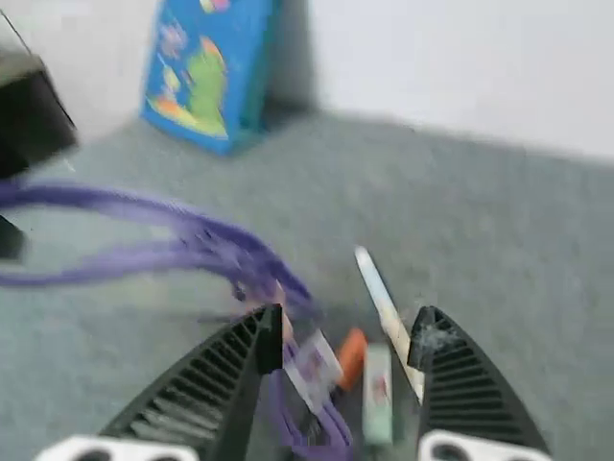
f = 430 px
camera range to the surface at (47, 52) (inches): 39
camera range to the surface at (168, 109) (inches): 23
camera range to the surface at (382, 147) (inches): 19
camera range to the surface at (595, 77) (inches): 15
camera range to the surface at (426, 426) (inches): 3
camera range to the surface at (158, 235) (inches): 17
